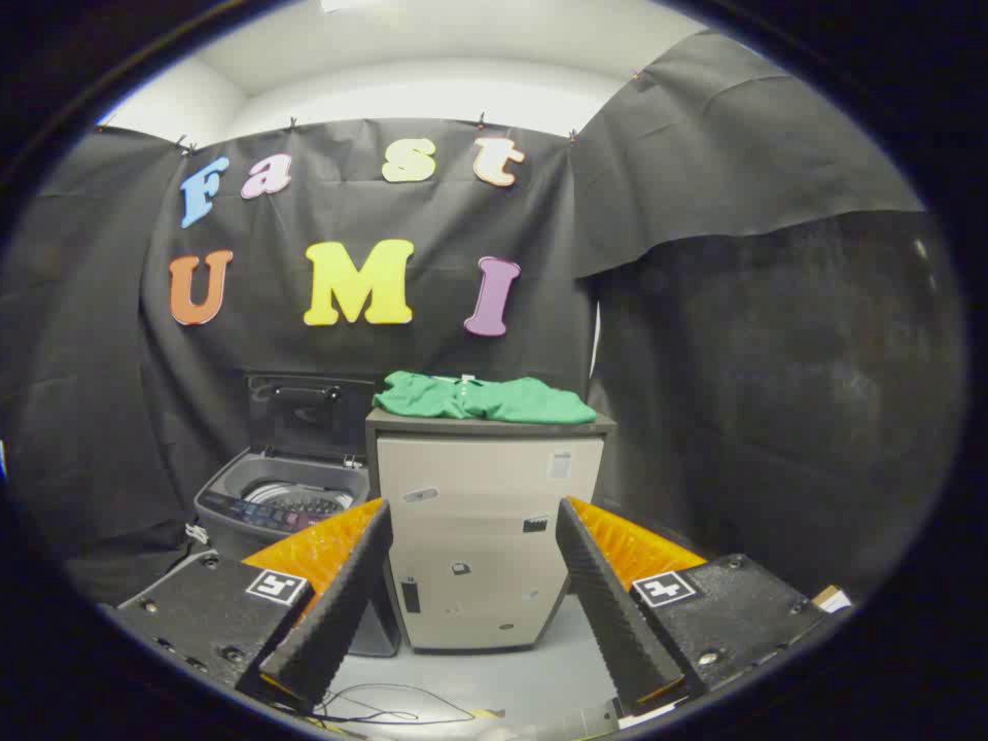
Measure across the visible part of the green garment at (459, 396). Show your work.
Real size: about 33.6 cm
Opposite edges: (380, 393), (583, 403)
Apparent size = sqrt((583 - 380)^2 + (403 - 393)^2) = 203 px
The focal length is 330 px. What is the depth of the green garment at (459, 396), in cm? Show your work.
Depth = focal length * real size / apparent size = 330 * 33.6 / 203 = 54.6 cm
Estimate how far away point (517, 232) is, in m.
1.01
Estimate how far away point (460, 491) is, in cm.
49.9
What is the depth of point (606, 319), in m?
0.97
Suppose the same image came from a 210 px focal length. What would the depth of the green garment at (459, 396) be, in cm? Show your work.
Depth = focal length * real size / apparent size = 210 * 33.6 / 203 = 34.8 cm
